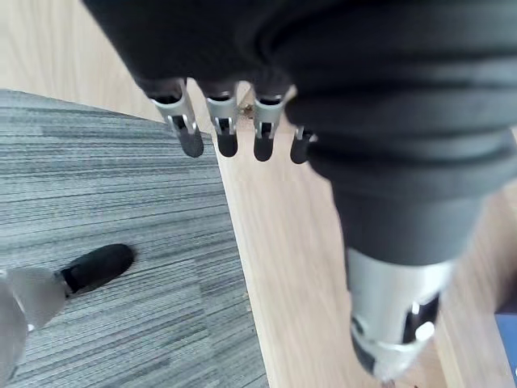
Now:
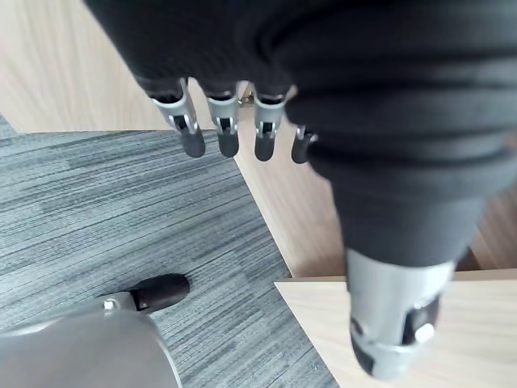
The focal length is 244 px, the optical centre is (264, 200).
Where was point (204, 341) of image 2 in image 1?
[136, 351]
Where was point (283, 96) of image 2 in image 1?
on the gripper
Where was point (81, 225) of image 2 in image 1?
[35, 196]
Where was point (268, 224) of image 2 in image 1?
[238, 239]
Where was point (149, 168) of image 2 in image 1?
[127, 155]
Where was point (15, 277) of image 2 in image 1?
out of view
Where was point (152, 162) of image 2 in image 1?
[131, 150]
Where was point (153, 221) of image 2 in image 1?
[115, 210]
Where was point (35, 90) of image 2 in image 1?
[21, 47]
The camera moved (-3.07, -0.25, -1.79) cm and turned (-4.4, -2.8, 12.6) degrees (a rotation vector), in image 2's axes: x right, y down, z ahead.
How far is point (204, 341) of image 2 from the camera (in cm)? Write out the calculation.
Match in image 1: (136, 351)
Lens distortion: small
Without the rotation = (136, 351) rotated by (4.4, 2.8, -12.6) degrees = (187, 345)
Shift in x = 187 - 204 = -17 px
Pixels from centre = 187 - 264 = -77 px
Depth = (focal length · move right - pixels from centre · move ahead) / shift = (244 · (-3.07) - (-77) · (-1.79)) / (-17) = (-749.08 - 137.83) / (-17) = -886.91 / (-17) = 52.2 cm
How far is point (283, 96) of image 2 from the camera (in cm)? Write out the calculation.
Match in image 1: it moves with the camera, so can't triangulate
Estimated depth ≈ 10.6 cm
